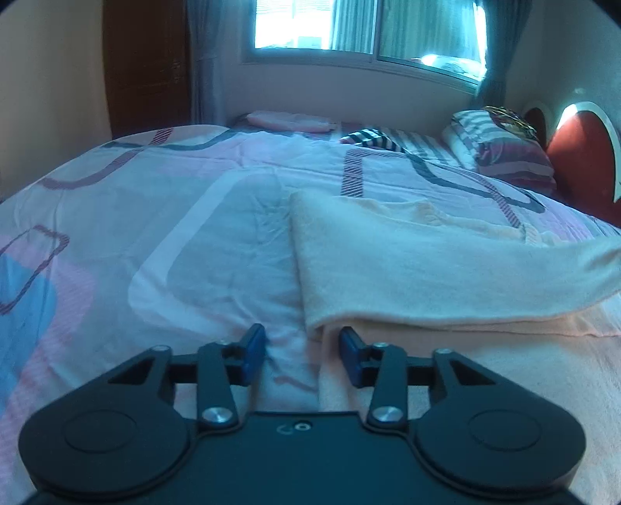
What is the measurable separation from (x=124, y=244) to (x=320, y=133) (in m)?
1.469

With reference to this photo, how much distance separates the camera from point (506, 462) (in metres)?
0.037

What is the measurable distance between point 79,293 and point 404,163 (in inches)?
17.65

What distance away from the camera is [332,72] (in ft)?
5.136

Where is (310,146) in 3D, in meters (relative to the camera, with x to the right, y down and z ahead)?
(0.011, -0.191, 0.441)

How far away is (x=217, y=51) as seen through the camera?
4.724 feet

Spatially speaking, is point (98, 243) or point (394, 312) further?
point (98, 243)

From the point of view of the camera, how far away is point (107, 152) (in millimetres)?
384

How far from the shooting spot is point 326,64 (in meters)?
1.546

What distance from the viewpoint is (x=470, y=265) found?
21.5 centimetres

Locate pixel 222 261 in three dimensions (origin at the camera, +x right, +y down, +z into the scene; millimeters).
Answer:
(-61, -3, 214)

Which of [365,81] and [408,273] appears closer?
[408,273]

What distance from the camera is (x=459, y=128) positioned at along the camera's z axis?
141.1 cm

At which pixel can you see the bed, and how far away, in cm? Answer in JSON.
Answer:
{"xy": [187, 241], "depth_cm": 22.8}

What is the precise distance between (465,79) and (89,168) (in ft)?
7.092

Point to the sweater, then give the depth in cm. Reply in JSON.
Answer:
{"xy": [427, 267], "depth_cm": 20.2}

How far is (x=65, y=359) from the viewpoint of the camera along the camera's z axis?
12.7cm

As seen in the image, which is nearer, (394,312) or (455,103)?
(394,312)

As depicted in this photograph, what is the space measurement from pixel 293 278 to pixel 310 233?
4.4 centimetres
